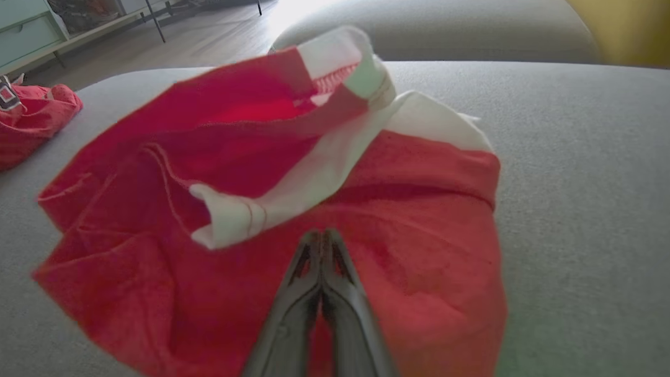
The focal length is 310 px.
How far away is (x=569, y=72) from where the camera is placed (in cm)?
26.5

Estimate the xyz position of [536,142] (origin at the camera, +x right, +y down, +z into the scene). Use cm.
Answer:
(12.4, -2.8, 19.4)

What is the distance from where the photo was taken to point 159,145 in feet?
0.338

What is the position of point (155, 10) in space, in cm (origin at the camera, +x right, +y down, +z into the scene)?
(-126.0, -125.2, 202.8)

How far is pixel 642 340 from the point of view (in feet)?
0.362

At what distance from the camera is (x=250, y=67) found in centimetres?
11.1

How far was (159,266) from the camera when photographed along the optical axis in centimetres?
10.1

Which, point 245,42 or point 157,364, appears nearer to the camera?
point 157,364

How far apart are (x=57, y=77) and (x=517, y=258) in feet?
7.550

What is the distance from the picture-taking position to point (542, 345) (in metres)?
0.114

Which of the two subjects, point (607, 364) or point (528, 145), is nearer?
point (607, 364)

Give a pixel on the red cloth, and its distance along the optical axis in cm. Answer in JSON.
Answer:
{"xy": [266, 168], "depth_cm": 10.5}

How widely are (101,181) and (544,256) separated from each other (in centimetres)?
18.3

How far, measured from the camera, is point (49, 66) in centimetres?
172.1

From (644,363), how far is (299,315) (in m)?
0.125

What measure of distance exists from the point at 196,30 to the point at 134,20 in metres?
0.623

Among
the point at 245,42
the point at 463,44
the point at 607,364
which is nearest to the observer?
the point at 607,364

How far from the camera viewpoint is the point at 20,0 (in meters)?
1.261
